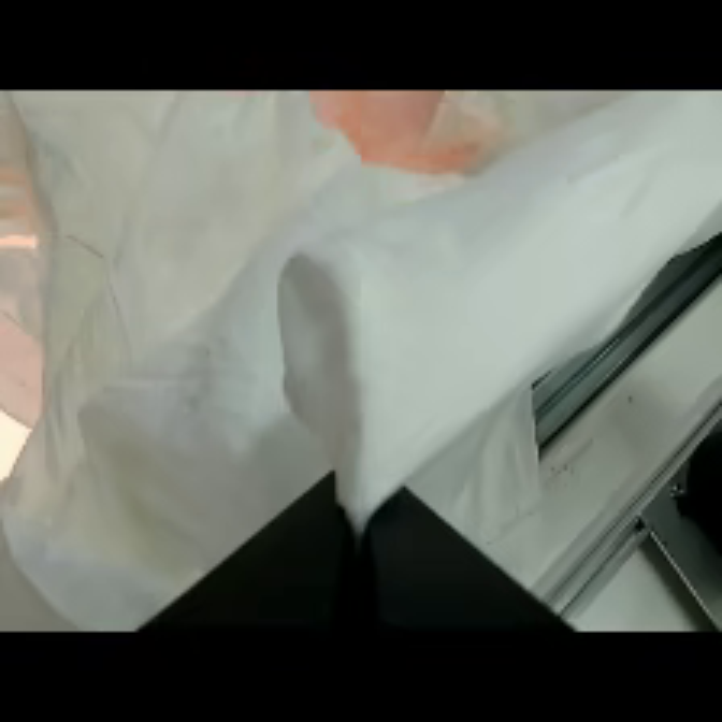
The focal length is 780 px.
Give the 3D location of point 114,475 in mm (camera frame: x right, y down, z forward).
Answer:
(-121, 56, 422)

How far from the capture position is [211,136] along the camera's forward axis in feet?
1.572

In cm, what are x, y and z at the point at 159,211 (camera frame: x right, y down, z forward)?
(-10.5, -9.6, 45.8)

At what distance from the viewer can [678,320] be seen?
2.113ft

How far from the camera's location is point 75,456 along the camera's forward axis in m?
0.419

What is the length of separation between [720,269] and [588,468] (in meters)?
0.250

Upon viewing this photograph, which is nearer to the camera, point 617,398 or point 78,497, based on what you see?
point 78,497

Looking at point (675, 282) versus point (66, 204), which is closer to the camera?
point (66, 204)

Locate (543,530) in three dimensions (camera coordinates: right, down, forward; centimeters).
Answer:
(14.3, 10.9, 53.7)

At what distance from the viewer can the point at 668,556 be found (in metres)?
0.564

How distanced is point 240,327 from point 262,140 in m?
0.128

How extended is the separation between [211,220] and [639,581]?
1.291 feet

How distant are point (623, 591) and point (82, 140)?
18.50 inches

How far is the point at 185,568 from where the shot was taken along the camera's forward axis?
0.419m

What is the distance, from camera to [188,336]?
1.476 feet

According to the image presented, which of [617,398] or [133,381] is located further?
[617,398]

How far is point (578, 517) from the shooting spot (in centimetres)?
55.4

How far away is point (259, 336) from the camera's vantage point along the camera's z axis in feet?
1.474

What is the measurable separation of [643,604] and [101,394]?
40.4cm

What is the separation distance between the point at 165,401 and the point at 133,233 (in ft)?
0.334

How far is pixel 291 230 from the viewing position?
19.16 inches
